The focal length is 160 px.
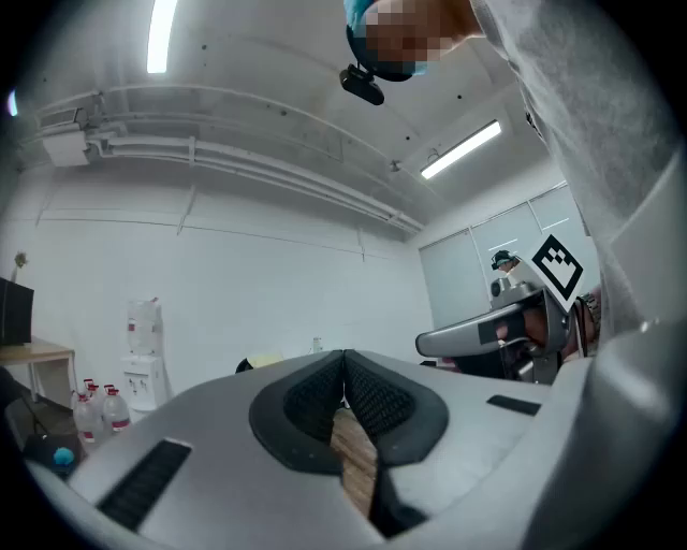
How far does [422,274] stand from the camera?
2.970 m

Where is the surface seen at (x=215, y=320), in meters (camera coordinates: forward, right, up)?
(1.286, -1.221, -0.463)

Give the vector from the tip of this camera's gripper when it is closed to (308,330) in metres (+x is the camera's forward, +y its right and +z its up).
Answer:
(1.671, -0.400, -0.612)

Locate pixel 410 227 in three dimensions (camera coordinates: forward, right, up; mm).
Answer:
(2951, 1317, 881)

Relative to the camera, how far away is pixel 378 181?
239.7 centimetres

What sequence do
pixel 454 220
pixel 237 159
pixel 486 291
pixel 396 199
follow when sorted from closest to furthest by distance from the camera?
pixel 237 159
pixel 486 291
pixel 454 220
pixel 396 199

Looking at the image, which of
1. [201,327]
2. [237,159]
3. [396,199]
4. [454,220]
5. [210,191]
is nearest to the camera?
[201,327]

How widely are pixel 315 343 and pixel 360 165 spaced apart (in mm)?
2850

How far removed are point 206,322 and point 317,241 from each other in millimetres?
1622

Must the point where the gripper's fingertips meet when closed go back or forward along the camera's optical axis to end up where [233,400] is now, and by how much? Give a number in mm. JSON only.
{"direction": "back", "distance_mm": 61}

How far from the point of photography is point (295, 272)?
1.899 metres

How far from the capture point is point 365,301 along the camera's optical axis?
2.343m

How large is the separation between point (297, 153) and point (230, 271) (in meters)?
2.115

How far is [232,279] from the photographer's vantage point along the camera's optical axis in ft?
4.861

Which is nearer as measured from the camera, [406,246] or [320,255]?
[320,255]

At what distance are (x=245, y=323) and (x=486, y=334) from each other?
1.788 metres

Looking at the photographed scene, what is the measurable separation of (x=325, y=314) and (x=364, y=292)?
0.714 metres

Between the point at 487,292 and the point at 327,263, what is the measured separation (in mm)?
2478

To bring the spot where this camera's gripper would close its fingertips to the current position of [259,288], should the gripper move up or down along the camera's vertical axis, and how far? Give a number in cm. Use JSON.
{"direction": "down", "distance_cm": 11.7}

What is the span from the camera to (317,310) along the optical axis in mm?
1907

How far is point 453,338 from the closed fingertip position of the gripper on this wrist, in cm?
9.2

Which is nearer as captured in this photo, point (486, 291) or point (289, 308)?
point (289, 308)

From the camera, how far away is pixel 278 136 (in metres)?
1.548

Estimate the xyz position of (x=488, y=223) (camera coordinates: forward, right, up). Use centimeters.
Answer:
(202.9, 235.4, 78.2)

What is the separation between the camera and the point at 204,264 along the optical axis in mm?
1350

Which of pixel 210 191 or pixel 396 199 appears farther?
pixel 396 199

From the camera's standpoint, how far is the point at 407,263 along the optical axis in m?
3.236
